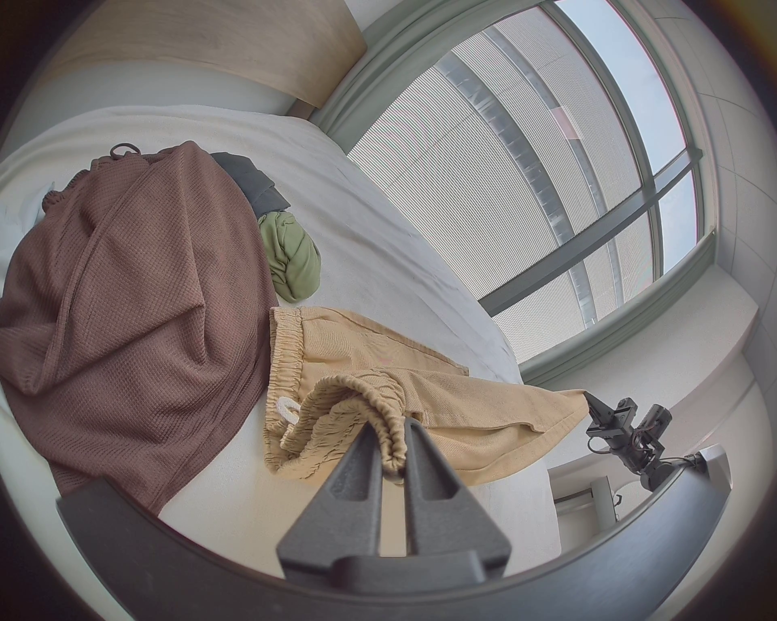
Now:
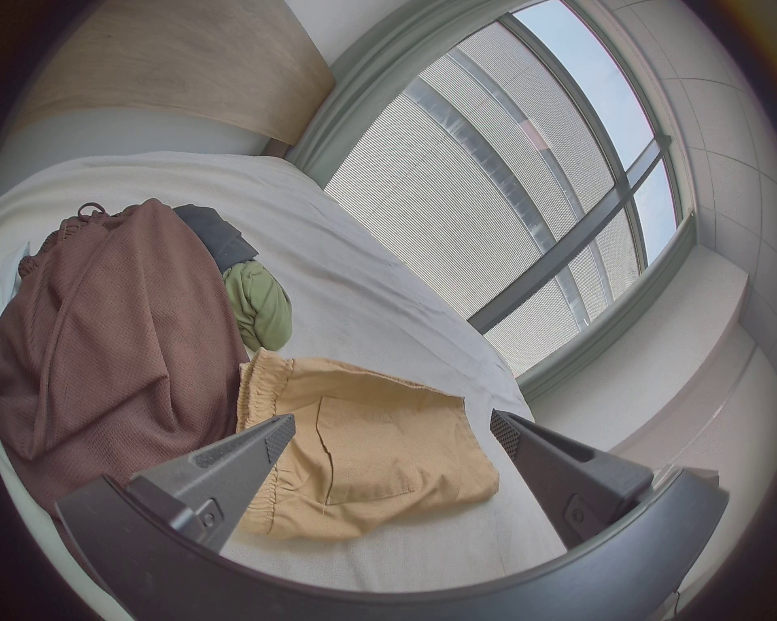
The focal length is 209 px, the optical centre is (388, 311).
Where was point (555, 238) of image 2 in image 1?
[574, 231]
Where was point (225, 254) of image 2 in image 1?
[260, 201]
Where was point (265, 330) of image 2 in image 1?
[296, 277]
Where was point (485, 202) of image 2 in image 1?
[509, 184]
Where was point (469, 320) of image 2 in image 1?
[479, 301]
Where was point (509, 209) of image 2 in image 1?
[533, 194]
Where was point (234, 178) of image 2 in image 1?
[262, 135]
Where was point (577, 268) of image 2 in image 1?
[592, 265]
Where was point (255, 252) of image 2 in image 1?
[287, 204]
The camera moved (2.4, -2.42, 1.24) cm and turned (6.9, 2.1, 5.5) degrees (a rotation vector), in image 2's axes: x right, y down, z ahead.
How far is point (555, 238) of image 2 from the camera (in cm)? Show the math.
Match in image 1: (574, 231)
Lens distortion: too large to triangulate
Depth ≈ 118.6 cm
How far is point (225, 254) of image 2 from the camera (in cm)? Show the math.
Match in image 1: (260, 201)
Lens distortion: too large to triangulate
Depth ≈ 22.0 cm
